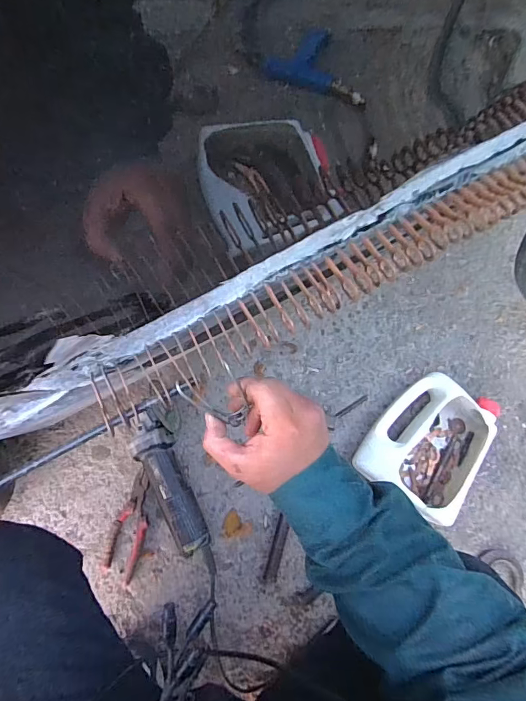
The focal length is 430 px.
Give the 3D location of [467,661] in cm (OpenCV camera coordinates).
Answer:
(15.0, 22.8, 31.5)

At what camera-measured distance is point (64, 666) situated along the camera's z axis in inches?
17.06

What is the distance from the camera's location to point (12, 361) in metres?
0.284

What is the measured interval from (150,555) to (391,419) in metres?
0.474

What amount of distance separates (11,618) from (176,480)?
30.4 cm

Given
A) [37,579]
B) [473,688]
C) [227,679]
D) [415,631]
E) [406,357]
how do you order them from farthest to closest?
[406,357] → [227,679] → [37,579] → [415,631] → [473,688]

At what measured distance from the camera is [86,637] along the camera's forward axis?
464mm

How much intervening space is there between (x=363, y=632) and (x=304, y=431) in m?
0.177

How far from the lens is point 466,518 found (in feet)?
2.487

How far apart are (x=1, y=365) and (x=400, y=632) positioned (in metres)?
0.357

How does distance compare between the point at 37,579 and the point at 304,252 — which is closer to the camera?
the point at 304,252

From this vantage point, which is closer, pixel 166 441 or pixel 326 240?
pixel 326 240

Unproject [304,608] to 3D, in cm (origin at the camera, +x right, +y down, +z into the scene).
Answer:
(6.9, 43.0, 71.5)

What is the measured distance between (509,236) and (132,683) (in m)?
1.003

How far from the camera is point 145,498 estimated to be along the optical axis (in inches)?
29.45

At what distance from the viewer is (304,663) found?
1.812ft

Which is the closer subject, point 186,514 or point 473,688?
point 473,688

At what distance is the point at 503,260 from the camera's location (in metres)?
0.900

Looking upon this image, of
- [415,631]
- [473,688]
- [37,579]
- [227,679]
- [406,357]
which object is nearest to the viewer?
[473,688]

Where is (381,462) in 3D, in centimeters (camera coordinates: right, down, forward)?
(19.4, 18.3, 70.6)

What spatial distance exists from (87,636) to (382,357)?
0.636 m

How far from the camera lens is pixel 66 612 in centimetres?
46.8

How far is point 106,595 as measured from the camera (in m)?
0.717
